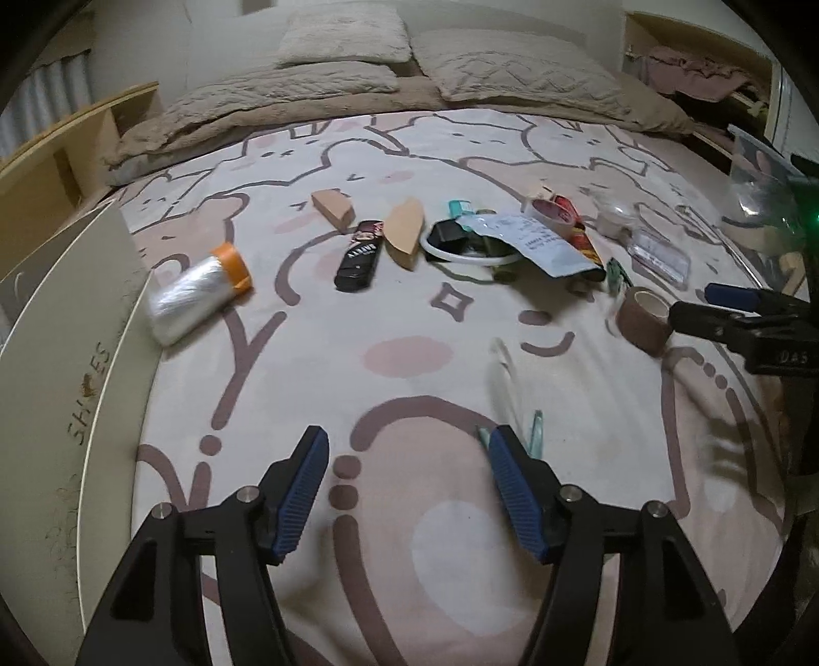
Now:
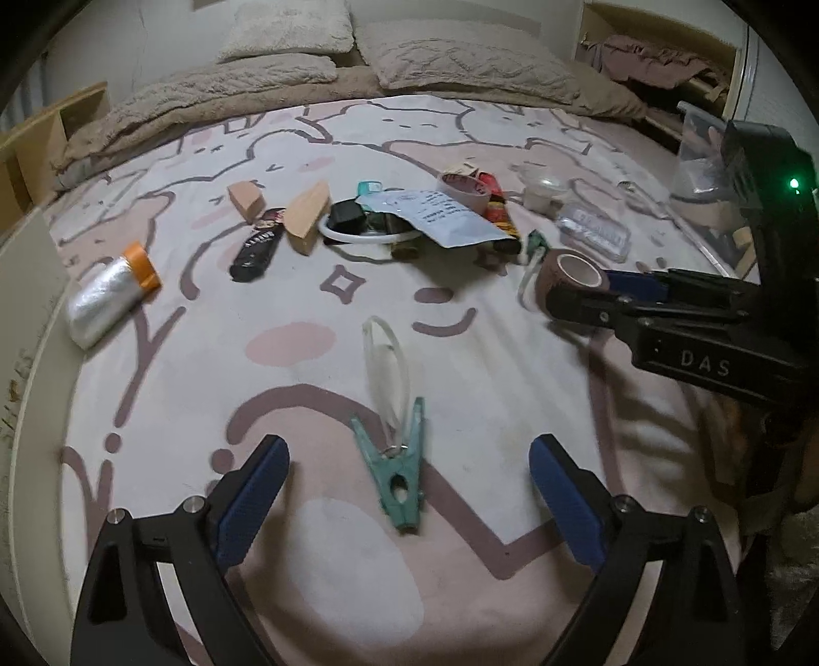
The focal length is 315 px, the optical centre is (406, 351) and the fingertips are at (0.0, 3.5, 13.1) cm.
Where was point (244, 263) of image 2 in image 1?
[350, 273]
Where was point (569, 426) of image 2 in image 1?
[646, 438]
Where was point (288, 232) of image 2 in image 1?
[392, 247]
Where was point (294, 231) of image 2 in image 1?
[399, 247]
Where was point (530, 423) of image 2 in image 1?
[618, 436]
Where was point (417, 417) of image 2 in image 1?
[539, 428]
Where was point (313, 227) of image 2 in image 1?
[416, 244]
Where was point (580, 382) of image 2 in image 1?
[655, 401]
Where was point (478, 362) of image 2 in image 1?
[577, 381]
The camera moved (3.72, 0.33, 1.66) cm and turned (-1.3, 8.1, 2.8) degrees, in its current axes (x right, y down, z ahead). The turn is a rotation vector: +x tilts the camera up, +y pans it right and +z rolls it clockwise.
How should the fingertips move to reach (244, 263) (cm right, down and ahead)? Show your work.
Same point in image 1: (350, 273)
Lens distortion: too large to triangulate
Depth ≈ 18.3 cm
Right of the camera ≈ -10.7 cm
Down from the camera ≈ -5.9 cm
From the fingertips = (right, down, depth) - fingertips = (-10.7, -5.9, 18.3) - (0.0, 3.5, 13.1) = (-10.7, -9.4, 5.2) cm
Is that point where the fingertips would close? no
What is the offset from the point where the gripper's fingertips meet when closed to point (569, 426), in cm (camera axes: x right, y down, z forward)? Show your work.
Same point in image 1: (646, 438)
Lens distortion: too large to triangulate
Depth ≈ 13.2 cm
Right of the camera ≈ 7.7 cm
Down from the camera ≈ 3.5 cm
From the fingertips = (right, down, depth) - fingertips = (7.7, 3.5, 13.2) - (0.0, 3.5, 13.1) = (7.7, 0.0, 0.1) cm
Is that point where the fingertips would close? no
